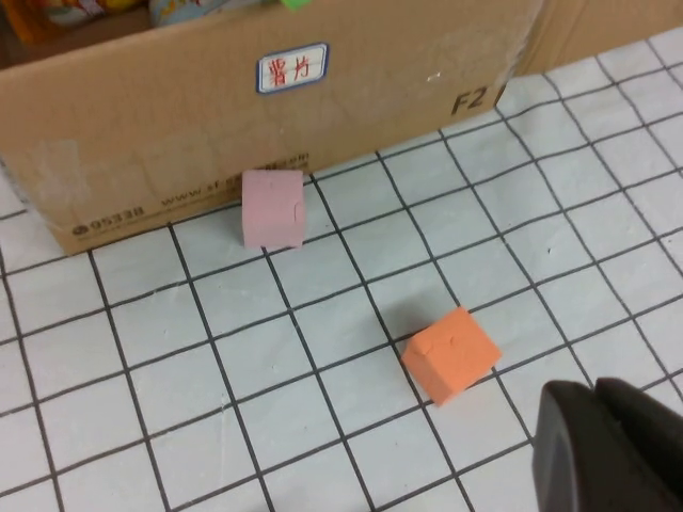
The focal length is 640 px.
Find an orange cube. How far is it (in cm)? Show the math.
Location: (451, 354)
Opposite edges: (417, 381), (482, 328)
Size in the image = √((482 − 417)² + (381 − 328)²) = 84 px
Physical size ≈ 4.6 cm
Depth = focal length × physical size ÷ size in the image = 640 × 4.6 ÷ 84 = 35.0 cm
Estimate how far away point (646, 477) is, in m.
0.080
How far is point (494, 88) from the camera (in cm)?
41.9
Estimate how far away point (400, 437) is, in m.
0.346
